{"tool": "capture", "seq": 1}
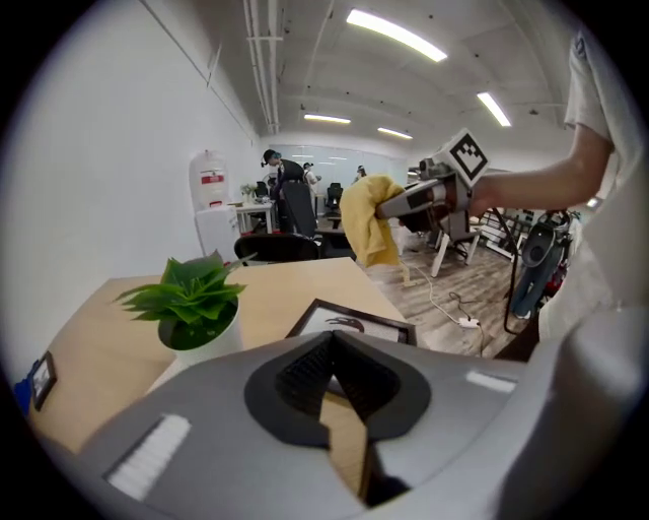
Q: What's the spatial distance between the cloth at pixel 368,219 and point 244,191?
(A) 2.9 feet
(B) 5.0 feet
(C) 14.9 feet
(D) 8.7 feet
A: (D)
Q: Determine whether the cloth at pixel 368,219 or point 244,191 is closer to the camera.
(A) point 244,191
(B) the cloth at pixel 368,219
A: (B)
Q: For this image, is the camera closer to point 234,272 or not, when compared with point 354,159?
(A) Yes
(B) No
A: (A)
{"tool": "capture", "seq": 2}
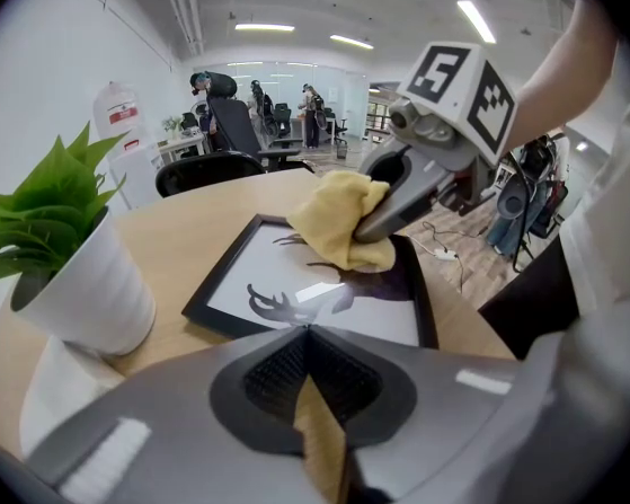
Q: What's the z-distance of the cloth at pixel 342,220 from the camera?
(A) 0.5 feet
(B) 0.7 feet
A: (A)
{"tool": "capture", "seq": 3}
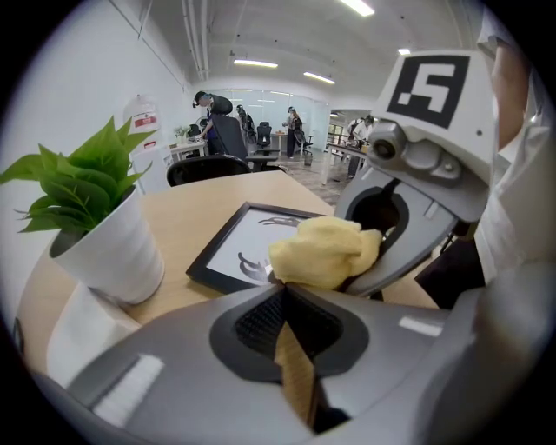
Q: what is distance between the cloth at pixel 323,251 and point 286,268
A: 0.1 feet
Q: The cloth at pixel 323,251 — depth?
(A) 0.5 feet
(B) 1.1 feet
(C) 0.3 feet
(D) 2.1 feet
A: (C)
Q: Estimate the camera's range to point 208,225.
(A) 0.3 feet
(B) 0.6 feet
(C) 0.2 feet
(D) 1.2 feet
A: (B)
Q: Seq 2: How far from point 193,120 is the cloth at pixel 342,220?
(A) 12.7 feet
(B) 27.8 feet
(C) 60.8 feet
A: (A)
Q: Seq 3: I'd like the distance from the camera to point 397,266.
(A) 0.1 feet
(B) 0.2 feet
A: (B)
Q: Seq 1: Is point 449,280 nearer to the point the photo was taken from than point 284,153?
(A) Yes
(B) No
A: (A)
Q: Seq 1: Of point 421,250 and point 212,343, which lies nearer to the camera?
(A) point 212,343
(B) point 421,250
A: (A)
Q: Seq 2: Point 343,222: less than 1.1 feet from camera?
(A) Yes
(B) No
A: (A)
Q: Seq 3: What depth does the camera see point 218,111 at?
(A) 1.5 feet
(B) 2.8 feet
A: (B)
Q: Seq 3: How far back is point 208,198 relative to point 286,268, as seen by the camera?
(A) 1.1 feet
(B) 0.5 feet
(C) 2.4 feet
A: (B)
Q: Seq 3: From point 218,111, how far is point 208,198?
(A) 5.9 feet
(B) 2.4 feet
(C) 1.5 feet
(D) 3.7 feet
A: (D)
